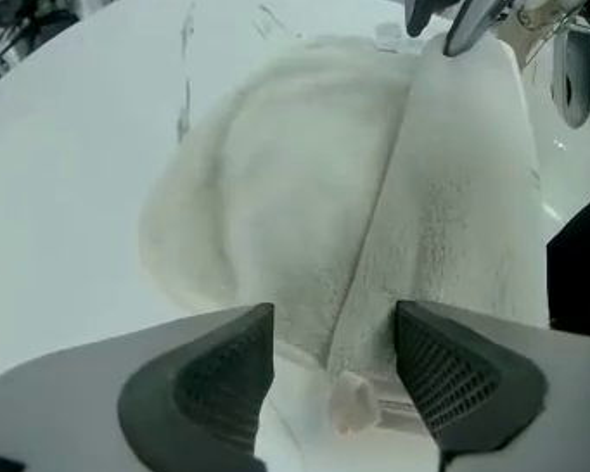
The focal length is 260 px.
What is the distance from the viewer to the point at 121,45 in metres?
0.253

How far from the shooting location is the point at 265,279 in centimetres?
14.6

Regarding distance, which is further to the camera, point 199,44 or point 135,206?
point 199,44

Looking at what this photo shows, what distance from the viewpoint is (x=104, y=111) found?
0.669 ft

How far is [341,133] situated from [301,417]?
182 millimetres

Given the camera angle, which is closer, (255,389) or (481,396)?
(481,396)

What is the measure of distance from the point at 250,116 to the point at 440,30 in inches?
12.42

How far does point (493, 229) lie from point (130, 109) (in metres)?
0.294

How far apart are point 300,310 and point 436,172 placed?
105 mm

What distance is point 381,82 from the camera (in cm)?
21.2

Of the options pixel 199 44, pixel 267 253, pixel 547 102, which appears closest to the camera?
pixel 267 253

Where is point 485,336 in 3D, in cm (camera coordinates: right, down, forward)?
(4.9, 3.0, 6.0)

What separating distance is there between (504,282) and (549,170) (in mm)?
1746

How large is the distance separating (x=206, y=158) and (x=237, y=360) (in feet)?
0.475

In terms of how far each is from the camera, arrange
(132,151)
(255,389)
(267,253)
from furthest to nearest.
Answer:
(132,151), (267,253), (255,389)

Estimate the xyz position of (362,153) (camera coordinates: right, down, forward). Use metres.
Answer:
(0.049, -0.060, 0.178)

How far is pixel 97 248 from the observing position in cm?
15.5

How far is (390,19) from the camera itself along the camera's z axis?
0.271m

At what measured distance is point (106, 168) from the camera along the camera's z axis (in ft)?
0.587

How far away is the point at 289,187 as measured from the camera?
16.9cm

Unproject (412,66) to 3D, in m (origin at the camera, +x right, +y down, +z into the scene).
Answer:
(0.124, -0.179, 0.222)

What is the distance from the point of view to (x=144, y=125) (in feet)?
0.641

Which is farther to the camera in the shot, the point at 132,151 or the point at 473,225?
the point at 132,151
